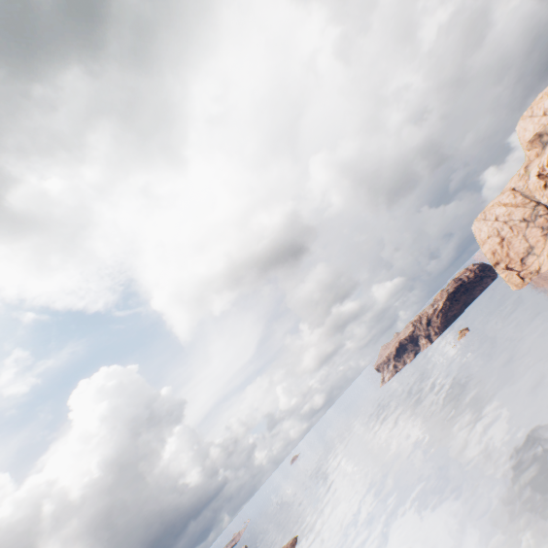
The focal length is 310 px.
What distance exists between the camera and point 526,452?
4883cm

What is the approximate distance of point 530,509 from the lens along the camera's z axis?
40142 mm

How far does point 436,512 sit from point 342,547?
3418 cm

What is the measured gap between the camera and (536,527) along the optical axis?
3759cm

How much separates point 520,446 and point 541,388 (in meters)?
13.8

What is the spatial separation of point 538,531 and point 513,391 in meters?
34.9

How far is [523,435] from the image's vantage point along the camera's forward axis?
172ft

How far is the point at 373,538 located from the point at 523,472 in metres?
38.0

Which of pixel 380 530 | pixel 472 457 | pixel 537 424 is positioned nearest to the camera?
pixel 537 424

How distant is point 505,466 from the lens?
50.0 metres

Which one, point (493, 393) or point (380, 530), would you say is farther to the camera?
point (493, 393)

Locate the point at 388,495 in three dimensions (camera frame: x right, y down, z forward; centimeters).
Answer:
(2798, 5484, 7697)

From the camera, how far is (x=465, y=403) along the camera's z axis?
80.4 metres

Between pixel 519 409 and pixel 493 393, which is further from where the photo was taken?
pixel 493 393

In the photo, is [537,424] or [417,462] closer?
[537,424]

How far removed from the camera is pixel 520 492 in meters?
43.7

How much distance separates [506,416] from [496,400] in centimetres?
864

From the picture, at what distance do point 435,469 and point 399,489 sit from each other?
12444 millimetres

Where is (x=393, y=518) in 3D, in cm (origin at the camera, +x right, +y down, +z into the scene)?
(2521, 5236, 6647)

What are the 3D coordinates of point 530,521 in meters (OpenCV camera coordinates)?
(31.43, 30.59, 38.94)

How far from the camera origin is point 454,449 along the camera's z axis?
67.6m

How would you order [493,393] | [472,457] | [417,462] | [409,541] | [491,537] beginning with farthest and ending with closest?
[417,462]
[493,393]
[472,457]
[409,541]
[491,537]

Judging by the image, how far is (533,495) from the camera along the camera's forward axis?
41.5 metres
